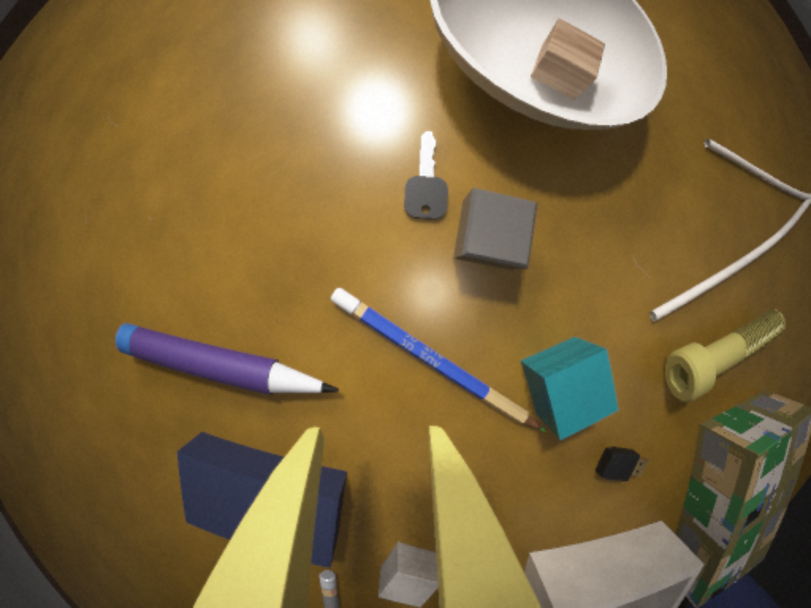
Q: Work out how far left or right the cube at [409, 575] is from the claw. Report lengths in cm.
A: 1.1 centimeters to the right
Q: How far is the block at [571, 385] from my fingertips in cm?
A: 8.7 centimeters
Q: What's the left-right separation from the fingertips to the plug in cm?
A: 13.3 centimeters to the right
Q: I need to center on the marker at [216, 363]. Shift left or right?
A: left
